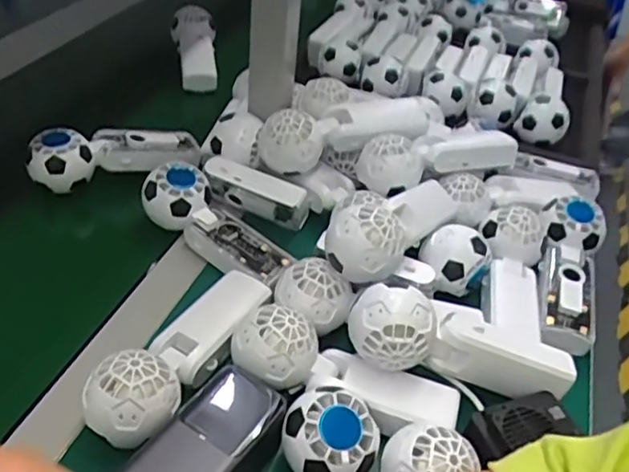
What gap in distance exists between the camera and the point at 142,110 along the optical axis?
0.79 metres

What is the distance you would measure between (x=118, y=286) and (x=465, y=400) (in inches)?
13.67

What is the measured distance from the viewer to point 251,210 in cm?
62.0

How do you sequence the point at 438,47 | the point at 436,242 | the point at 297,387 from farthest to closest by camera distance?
the point at 438,47
the point at 436,242
the point at 297,387

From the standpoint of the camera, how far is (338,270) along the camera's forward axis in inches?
19.40

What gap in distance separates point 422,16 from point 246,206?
508 mm

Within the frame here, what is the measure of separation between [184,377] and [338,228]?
0.16 m

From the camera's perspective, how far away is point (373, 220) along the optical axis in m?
0.48

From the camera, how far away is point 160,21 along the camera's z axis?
82.4cm

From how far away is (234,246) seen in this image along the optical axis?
550mm

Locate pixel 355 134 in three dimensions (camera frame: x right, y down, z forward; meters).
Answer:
(0.040, -0.100, 0.610)

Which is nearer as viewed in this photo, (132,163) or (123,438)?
(123,438)

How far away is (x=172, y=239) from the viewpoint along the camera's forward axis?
59.2 cm

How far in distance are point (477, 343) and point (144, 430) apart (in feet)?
0.79

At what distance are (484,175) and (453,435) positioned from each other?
341 mm

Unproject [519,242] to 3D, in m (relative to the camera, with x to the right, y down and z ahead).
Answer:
(0.191, 0.006, 0.576)

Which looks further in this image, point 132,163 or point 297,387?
point 132,163

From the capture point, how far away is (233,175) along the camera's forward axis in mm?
603

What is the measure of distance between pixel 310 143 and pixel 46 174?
258 mm

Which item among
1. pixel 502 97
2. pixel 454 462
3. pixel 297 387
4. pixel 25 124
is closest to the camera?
pixel 454 462

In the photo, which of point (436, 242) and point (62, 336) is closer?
point (436, 242)

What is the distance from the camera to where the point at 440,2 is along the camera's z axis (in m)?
1.06

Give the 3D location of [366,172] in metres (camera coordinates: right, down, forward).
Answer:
(0.051, -0.062, 0.605)
